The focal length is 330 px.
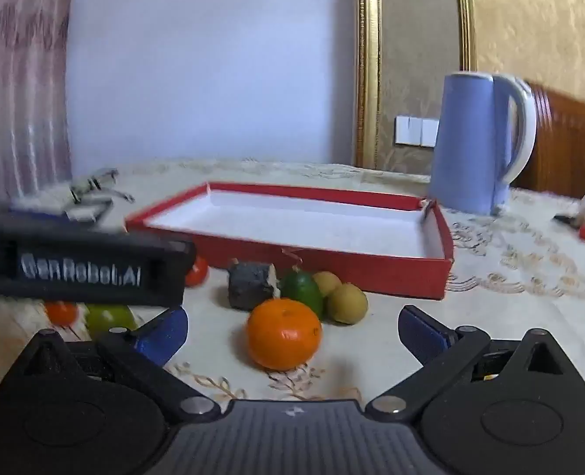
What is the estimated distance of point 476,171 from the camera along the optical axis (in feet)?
1.470

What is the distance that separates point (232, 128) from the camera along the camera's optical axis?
3.651 feet

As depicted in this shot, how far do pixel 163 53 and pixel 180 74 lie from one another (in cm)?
12.0

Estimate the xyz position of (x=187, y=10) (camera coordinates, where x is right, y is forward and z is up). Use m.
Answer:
(-0.395, 0.960, 0.847)

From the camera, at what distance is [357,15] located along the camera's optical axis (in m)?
0.842

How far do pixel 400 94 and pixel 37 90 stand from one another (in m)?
1.434

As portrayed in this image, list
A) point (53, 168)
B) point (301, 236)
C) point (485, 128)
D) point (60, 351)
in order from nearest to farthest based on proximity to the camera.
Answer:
1. point (60, 351)
2. point (301, 236)
3. point (485, 128)
4. point (53, 168)

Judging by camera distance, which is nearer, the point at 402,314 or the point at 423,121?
the point at 402,314

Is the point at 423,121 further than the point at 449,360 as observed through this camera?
Yes

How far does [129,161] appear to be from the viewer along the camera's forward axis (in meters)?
1.186

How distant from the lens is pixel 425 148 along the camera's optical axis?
983 mm

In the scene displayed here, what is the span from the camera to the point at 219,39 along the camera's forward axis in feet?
3.280

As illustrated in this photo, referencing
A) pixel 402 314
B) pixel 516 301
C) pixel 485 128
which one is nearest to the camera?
pixel 402 314

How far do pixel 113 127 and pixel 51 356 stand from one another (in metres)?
1.354

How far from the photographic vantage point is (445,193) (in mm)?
498

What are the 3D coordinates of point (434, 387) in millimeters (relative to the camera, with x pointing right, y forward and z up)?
(31, 61, -33)

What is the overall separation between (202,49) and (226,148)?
0.393m

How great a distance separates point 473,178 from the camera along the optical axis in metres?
0.453

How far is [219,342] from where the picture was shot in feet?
0.707

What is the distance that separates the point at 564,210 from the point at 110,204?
0.902 meters

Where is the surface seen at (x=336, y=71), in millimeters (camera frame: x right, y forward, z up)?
(152, 1011, 568)

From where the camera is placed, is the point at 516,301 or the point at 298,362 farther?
the point at 516,301

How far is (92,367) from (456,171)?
527 millimetres
